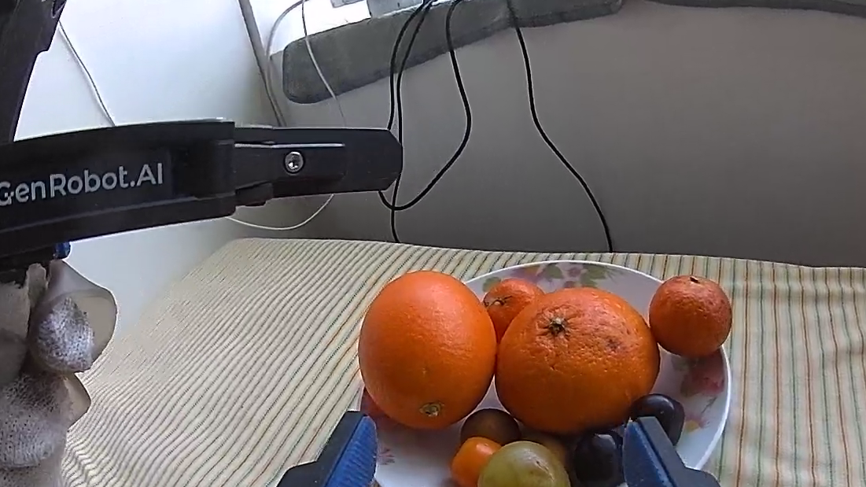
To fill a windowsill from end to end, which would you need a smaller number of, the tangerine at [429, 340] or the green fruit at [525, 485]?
The tangerine
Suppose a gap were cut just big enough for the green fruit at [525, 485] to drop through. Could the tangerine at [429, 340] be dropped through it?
No
